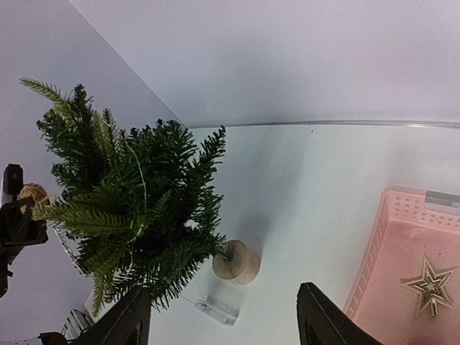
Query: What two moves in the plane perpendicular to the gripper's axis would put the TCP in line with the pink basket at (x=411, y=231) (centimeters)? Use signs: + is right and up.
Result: [29.5, -13.0]
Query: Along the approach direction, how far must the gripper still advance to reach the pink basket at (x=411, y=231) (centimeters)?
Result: 16.8
